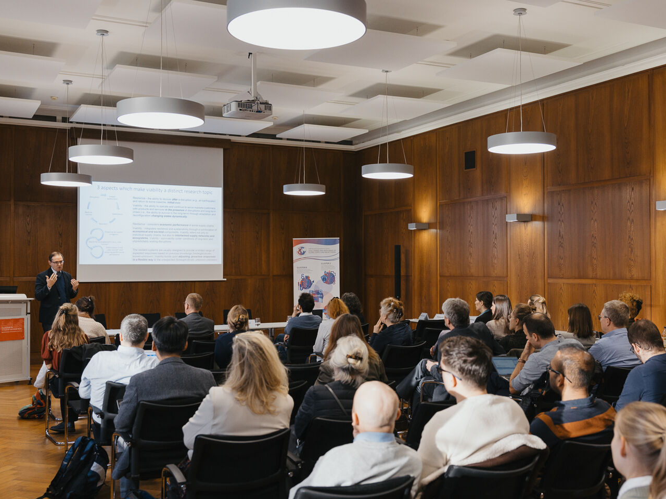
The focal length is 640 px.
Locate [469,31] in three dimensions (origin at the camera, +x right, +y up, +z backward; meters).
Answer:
(1.62, 2.59, -7.61)

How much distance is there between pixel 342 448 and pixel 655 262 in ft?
21.8

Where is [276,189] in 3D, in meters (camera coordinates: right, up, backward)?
(-1.14, 1.22, -13.04)

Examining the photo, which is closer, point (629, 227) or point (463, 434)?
point (463, 434)

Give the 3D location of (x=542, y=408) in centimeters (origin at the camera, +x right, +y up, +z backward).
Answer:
(137, -104, -417)

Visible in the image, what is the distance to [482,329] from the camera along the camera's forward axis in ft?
17.2

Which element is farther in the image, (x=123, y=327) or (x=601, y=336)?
(x=601, y=336)

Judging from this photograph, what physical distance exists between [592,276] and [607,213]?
0.85 m

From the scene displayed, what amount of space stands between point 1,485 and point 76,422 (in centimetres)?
196

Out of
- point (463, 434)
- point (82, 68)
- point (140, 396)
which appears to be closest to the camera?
point (463, 434)

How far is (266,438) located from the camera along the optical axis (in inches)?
116

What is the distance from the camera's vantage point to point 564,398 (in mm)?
3103

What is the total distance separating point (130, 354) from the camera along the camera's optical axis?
4.44 metres

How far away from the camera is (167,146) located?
11853 mm

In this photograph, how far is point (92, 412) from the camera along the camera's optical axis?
4.97m

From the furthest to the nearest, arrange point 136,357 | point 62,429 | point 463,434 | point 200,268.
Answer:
1. point 200,268
2. point 62,429
3. point 136,357
4. point 463,434

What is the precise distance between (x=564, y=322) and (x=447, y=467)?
708 cm

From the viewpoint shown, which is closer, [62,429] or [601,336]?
[62,429]

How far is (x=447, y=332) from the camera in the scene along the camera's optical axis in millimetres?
5450

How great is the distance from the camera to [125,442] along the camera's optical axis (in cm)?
370

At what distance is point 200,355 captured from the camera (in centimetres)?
549

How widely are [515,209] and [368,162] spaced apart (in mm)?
4188

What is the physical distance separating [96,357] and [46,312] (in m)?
5.09
